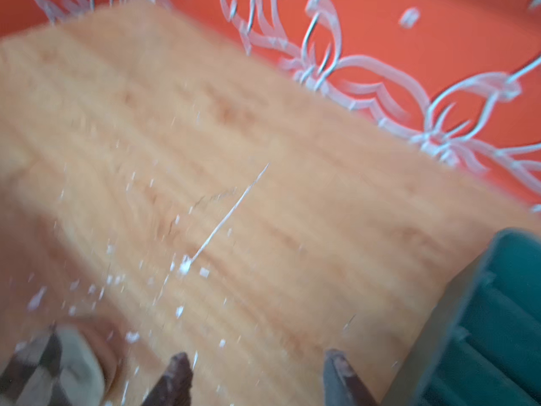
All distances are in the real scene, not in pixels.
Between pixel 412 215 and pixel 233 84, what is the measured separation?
345mm

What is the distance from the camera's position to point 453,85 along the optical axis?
0.41m

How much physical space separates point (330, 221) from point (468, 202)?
0.20 meters

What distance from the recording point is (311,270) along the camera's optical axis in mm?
316

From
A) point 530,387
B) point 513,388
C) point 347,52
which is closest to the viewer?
point 513,388

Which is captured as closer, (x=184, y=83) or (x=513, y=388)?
(x=513, y=388)

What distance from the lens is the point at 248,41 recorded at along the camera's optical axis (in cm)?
58.5

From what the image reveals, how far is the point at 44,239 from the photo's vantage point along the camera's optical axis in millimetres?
300

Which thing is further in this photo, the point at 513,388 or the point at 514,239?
the point at 514,239

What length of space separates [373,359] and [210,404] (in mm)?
152

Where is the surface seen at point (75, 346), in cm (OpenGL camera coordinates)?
(-16.5, -11.4, -23.6)

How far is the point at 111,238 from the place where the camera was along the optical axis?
0.31m

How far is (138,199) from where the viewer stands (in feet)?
1.12

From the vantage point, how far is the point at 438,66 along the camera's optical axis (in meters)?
0.41

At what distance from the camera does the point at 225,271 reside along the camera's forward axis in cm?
30.3

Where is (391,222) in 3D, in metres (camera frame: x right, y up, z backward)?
(0.151, -0.023, -0.366)

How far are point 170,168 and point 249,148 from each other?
0.11 metres
